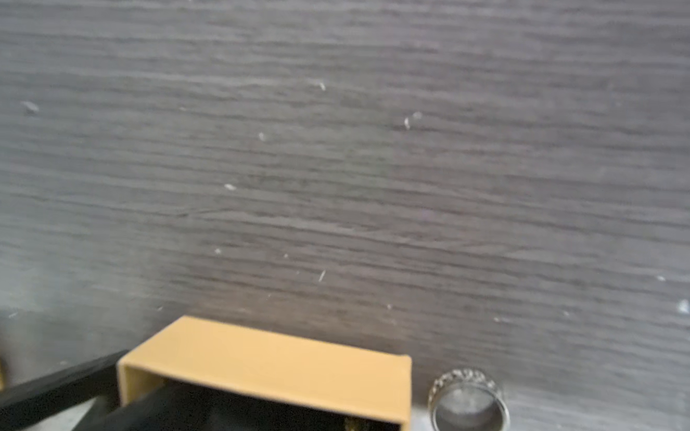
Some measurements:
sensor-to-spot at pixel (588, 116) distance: 8.1 cm.
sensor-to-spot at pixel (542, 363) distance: 9.2 cm.
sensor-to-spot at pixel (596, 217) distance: 8.4 cm.
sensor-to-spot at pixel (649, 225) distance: 8.1 cm.
